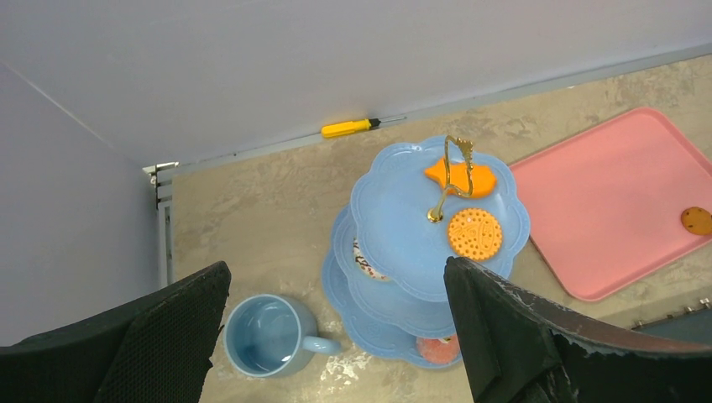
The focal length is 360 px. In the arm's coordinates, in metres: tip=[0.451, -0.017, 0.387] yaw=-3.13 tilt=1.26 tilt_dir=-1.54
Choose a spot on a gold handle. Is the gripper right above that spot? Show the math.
Gold handle: pixel (467, 156)
Where the gripper would land: (369, 336)
Gap right in the image: about 0.072 m
Gap up in the image: about 0.084 m
Image right, in the arm's axes = (cos(yaw), sin(yaw)) = (cos(-3.13), sin(-3.13)) = (-1.000, -0.012)
Image up, in the arm's axes = (-sin(yaw), cos(yaw)) = (0.012, -1.000)
Move = gap right * image right + gap up * image up = 0.072 * (-1.000, -0.012) + 0.084 * (0.012, -1.000) = (-0.071, -0.085) m
New position = tip + move = (0.451, -0.017) + (-0.071, -0.085) = (0.380, -0.102) m
Length of the move = sqrt((-0.071)^2 + (-0.085)^2) = 0.111 m
Lined up (within 0.02 m)? 0.111 >= 0.02, so no
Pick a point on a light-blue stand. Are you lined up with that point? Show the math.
Light-blue stand: pixel (395, 210)
Where the gripper would land: (369, 336)
Gap right in the image: about 0.030 m
Gap up in the image: about 0.093 m
Image right, in the arm's axes = (cos(yaw), sin(yaw)) = (cos(-3.13), sin(-3.13)) = (-1.000, -0.012)
Image up, in the arm's axes = (-sin(yaw), cos(yaw)) = (0.012, -1.000)
Move = gap right * image right + gap up * image up = 0.030 * (-1.000, -0.012) + 0.093 * (0.012, -1.000) = (-0.029, -0.093) m
New position = tip + move = (0.451, -0.017) + (-0.029, -0.093) = (0.422, -0.110) m
Length of the move = sqrt((-0.029)^2 + (-0.093)^2) = 0.097 m
Lined up (within 0.02 m)? 0.097 >= 0.02, so no
